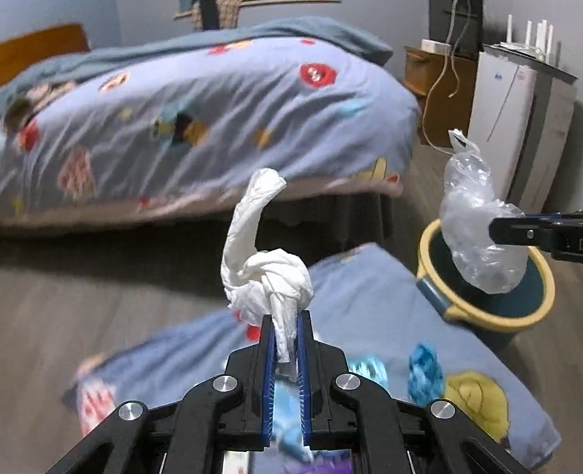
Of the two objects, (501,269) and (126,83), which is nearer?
(501,269)

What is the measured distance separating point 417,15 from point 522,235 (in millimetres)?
3135

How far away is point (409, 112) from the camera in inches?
19.84

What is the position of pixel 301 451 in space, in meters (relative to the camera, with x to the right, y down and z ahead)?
(0.011, 0.217, 0.256)

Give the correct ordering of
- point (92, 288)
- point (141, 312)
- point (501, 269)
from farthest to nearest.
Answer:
point (92, 288) > point (141, 312) > point (501, 269)

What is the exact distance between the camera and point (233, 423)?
0.064 metres

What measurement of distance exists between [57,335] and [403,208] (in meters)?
1.167

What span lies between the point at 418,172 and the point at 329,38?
0.753 metres

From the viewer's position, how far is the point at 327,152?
519 millimetres

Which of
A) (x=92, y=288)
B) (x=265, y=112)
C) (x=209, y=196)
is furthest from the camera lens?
(x=92, y=288)

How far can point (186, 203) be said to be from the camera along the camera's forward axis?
0.645 meters

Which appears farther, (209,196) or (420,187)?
(420,187)

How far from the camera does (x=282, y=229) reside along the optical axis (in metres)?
0.928

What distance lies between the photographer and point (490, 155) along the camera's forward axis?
949 mm

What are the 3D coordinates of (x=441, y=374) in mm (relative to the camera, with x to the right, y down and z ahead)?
(182, 164, 311)

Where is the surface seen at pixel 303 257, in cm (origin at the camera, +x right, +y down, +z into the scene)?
(3.3, 5.7, 83.3)

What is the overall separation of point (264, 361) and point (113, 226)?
0.870 meters

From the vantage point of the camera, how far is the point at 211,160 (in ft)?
2.026

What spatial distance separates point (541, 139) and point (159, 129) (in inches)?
44.11

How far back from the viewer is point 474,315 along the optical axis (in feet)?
1.153

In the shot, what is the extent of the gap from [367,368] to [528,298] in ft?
1.183

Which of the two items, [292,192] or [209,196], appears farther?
[209,196]

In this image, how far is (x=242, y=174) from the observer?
0.602 metres
